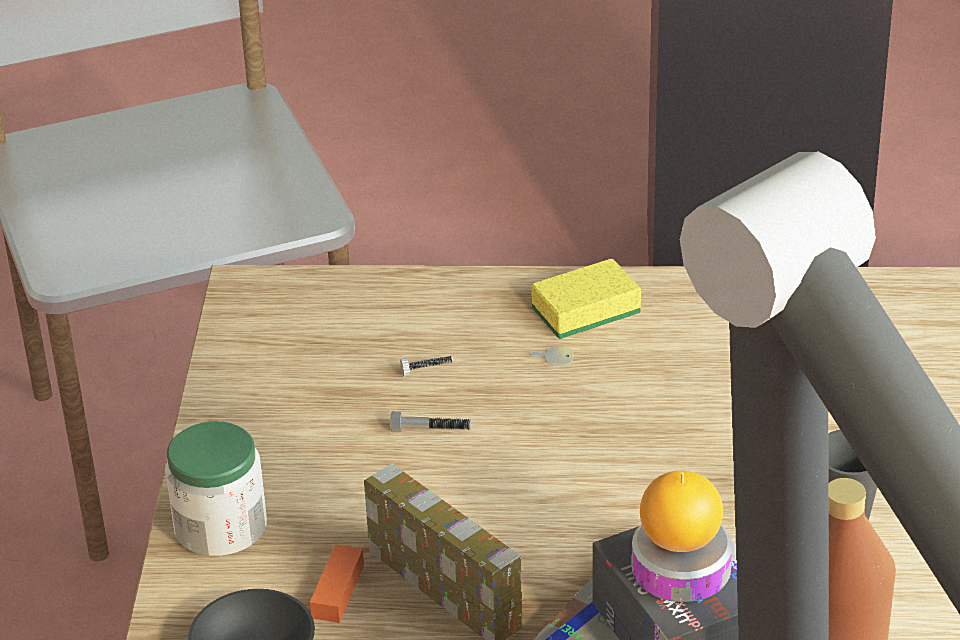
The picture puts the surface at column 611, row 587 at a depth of 6.5 ft.
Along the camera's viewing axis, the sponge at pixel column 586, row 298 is 7.9 ft out.
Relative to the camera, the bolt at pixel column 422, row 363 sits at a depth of 7.7 ft.
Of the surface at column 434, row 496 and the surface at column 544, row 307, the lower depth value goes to the surface at column 434, row 496.
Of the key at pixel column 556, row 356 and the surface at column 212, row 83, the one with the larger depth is the surface at column 212, row 83.
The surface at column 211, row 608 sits 6.8 ft from the camera.
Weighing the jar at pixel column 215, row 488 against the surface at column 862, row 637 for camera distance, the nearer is the surface at column 862, row 637.
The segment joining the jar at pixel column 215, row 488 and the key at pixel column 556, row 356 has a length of 1.4 ft.
